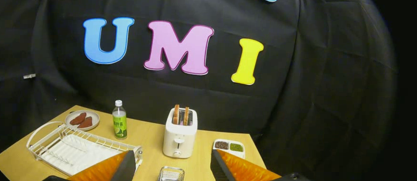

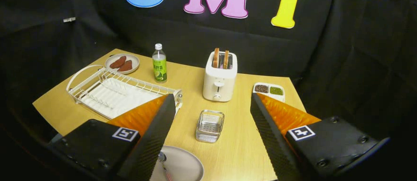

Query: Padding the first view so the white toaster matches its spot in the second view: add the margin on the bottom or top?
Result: Bottom
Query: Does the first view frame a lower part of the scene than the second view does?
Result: No
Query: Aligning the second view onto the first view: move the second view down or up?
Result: Down
